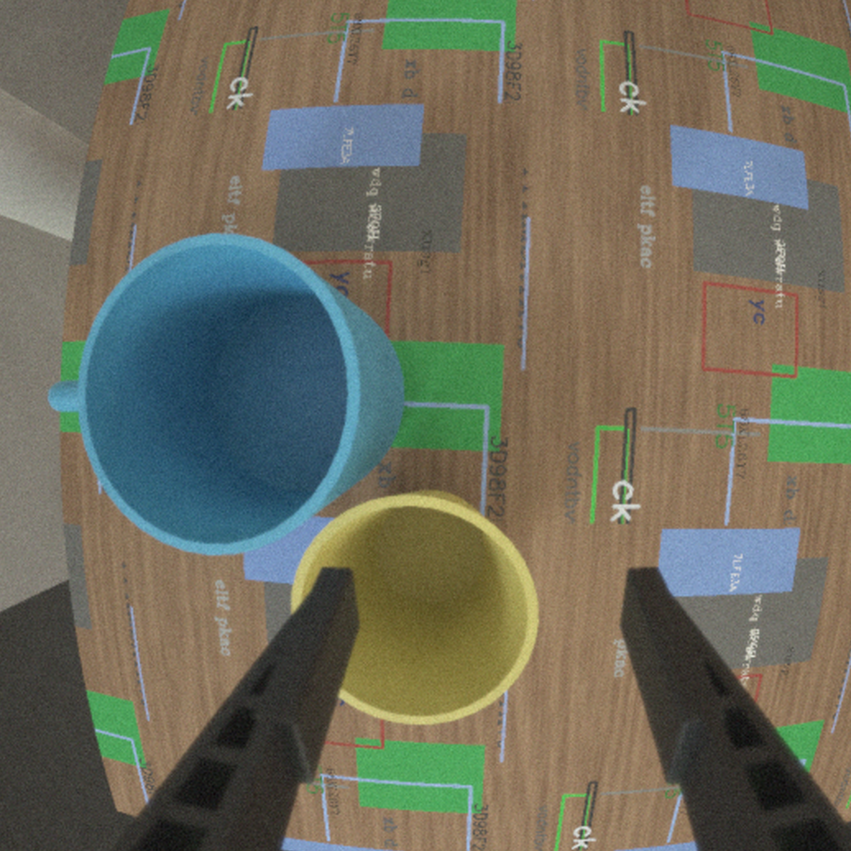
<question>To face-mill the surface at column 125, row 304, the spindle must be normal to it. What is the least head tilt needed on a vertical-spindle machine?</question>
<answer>89°</answer>
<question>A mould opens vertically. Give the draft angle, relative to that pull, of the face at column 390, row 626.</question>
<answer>8°</answer>
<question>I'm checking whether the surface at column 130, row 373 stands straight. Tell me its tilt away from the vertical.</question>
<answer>0°</answer>
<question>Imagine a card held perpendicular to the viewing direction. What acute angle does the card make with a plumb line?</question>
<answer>85°</answer>
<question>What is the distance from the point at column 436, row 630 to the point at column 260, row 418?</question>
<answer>4 inches</answer>
